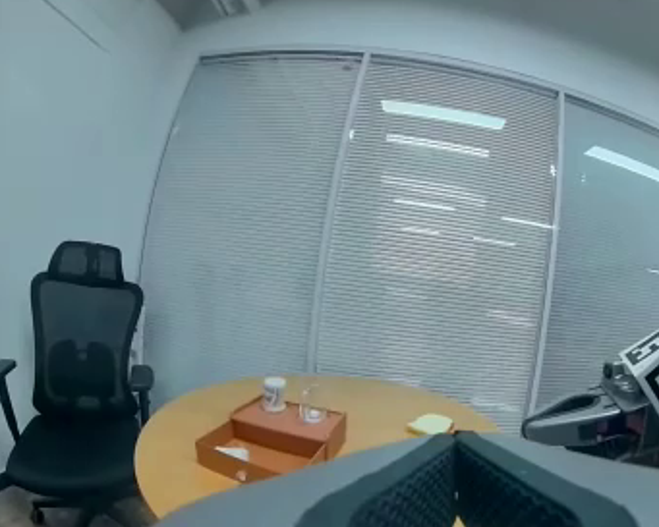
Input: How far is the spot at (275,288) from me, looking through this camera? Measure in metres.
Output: 1.479 metres
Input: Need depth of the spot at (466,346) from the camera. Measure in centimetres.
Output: 119.3 centimetres
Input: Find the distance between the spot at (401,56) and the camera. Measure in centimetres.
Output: 138.1 centimetres
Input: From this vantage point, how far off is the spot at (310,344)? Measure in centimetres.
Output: 139.9 centimetres
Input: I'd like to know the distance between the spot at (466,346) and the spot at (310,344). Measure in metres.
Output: 0.735 metres
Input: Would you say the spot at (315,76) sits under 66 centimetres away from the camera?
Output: nope
